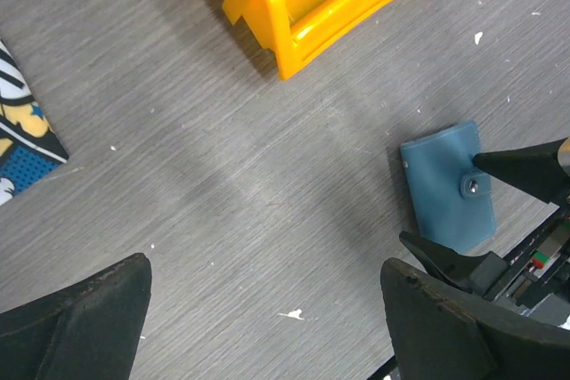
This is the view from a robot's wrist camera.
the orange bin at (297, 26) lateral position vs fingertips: right: 2 cm
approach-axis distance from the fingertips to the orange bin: 16 cm
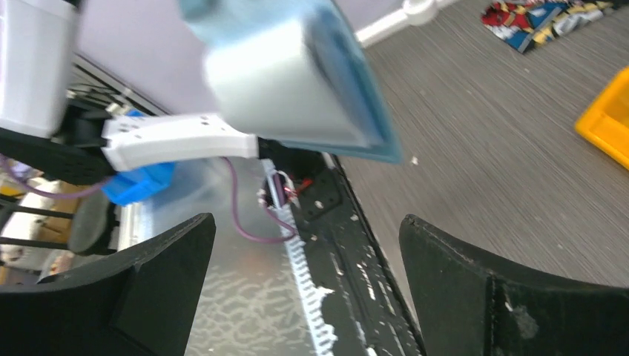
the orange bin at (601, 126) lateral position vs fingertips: right: 30 cm
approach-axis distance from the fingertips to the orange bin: 16 cm
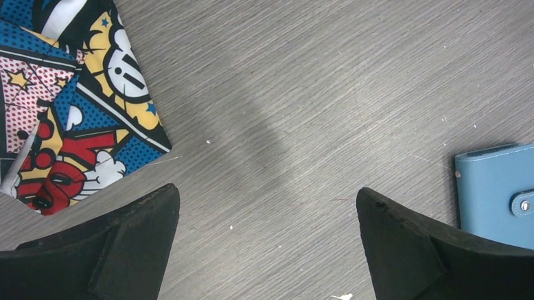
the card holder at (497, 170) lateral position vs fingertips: right: 20 cm
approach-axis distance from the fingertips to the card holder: 7 cm
